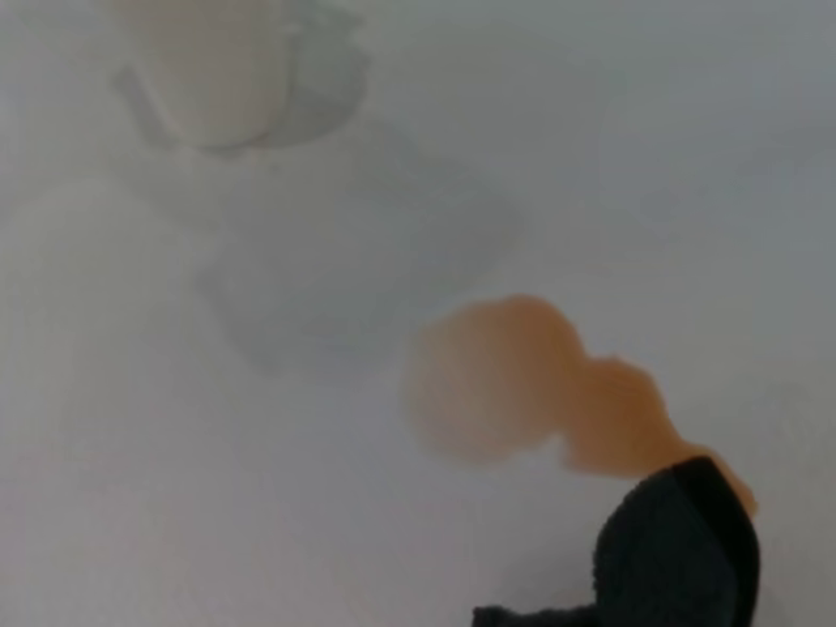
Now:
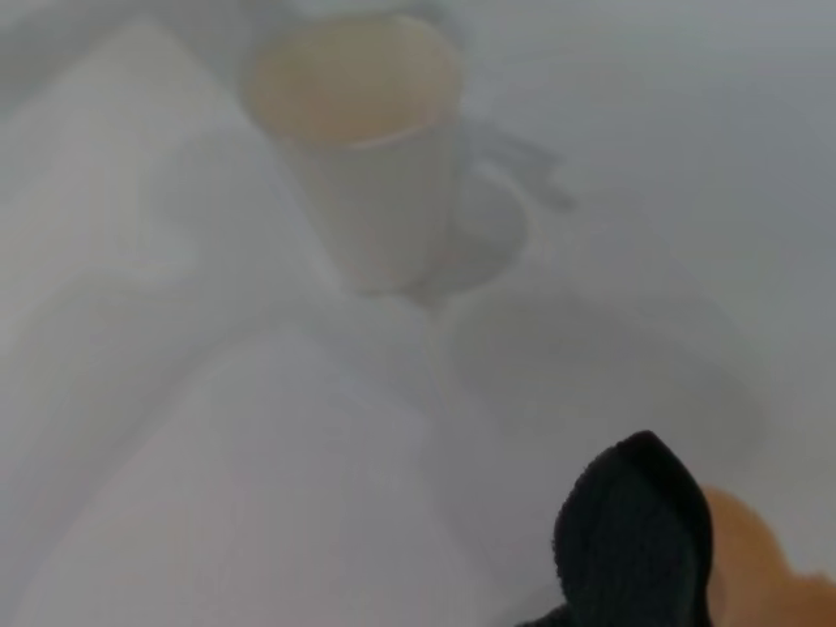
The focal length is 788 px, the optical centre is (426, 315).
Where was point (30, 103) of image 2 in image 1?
out of view
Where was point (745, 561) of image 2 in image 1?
[550, 354]
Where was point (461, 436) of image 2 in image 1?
[296, 273]
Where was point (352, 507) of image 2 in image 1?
[188, 339]
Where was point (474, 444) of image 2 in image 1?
[309, 278]
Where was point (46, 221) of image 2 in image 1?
out of view
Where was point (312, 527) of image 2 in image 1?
[149, 358]
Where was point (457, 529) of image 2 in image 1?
[290, 350]
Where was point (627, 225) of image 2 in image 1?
[459, 82]
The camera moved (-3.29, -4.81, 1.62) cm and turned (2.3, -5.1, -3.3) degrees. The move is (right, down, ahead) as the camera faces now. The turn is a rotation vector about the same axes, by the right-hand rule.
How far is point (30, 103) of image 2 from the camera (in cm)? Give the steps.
In image 1: out of view, so can't triangulate
Estimated depth ≈ 40.9 cm
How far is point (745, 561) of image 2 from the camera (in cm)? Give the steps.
In image 1: (550, 354)
Lens distortion: small
Corrected for the turn = (550, 354) rotated by (-2.3, 5.1, 3.3) degrees = (620, 396)
Disparity in y = 396 - 561 = -165 px
Pixels from centre = 396 - 315 = 81 px
Depth = (focal length · move down - pixels from centre · move ahead) / disparity = (788 · (-4.81) - 81 · 1.62) / (-165) = (-3790.28 - 131.22) / (-165) = -3921.5 / (-165) = 23.8 cm
